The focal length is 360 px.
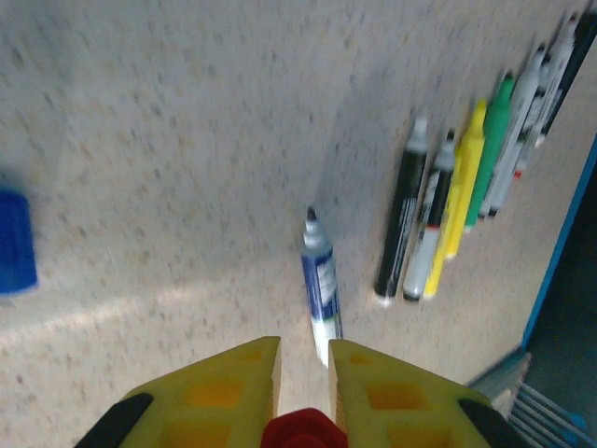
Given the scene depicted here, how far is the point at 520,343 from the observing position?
1.805 ft

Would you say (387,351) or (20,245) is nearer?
(20,245)

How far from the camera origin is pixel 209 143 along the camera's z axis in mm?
160

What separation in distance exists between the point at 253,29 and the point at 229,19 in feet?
0.04

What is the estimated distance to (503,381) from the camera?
1.783 feet

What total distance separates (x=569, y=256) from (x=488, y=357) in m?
0.19

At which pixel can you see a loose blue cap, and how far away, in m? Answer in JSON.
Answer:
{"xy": [15, 243], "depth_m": 0.122}

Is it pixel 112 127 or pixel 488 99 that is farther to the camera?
pixel 488 99

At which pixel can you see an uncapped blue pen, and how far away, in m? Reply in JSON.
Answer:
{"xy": [319, 286], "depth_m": 0.210}

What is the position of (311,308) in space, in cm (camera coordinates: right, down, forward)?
(0.8, 5.3, 22.5)

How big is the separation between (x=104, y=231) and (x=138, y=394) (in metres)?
0.10

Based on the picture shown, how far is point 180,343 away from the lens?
0.622 ft

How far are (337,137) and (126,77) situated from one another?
108 millimetres

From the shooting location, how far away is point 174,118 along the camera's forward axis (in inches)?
5.84

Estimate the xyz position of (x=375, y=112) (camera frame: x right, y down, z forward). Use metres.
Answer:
(0.044, -0.064, 0.210)

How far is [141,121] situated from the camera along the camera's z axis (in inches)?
5.58

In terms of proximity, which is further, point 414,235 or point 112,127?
point 414,235

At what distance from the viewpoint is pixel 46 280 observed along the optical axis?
142 millimetres

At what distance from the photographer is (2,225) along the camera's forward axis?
11.8 cm

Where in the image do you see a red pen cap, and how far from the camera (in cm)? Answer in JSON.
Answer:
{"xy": [303, 430], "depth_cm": 6.8}
